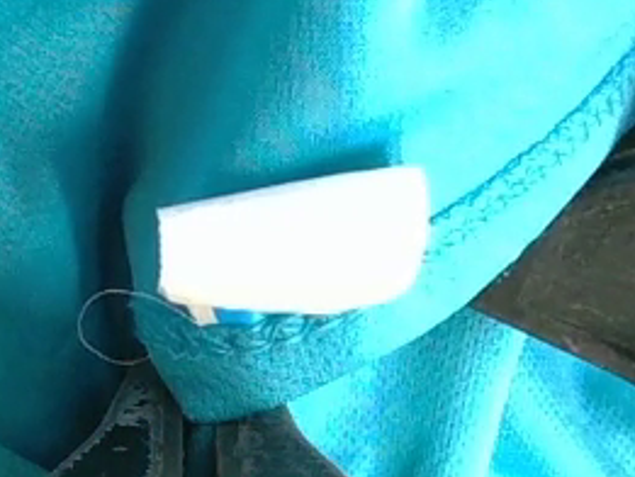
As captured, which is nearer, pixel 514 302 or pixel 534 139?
pixel 534 139

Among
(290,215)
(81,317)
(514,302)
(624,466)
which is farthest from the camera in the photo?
(624,466)

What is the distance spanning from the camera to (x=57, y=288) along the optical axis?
0.119 m

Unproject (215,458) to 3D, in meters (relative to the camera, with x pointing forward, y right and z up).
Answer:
(0.100, -0.010, -0.021)

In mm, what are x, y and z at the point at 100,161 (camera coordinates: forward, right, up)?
(116, -24, 9)

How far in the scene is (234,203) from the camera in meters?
0.101

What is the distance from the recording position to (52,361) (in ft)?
0.406

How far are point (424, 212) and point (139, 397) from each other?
0.037 meters

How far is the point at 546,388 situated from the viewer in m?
0.181

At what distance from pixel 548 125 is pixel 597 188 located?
0.020m

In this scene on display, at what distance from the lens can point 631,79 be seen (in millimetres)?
125

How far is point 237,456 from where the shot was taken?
0.328 feet

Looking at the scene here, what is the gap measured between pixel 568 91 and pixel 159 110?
0.044 m

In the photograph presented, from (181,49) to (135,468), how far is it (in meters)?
0.043

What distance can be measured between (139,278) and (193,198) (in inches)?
0.43

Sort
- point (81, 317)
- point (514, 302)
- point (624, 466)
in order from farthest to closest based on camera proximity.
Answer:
point (624, 466) → point (514, 302) → point (81, 317)

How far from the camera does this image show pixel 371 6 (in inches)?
3.96

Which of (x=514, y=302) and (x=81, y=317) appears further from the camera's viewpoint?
(x=514, y=302)

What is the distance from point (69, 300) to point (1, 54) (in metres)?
0.029

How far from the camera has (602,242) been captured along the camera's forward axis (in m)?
0.136

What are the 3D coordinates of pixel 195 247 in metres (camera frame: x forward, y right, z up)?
(0.101, -0.012, -0.001)

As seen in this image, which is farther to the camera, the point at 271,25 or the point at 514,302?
the point at 514,302

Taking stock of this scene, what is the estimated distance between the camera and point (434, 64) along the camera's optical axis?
10.5 centimetres
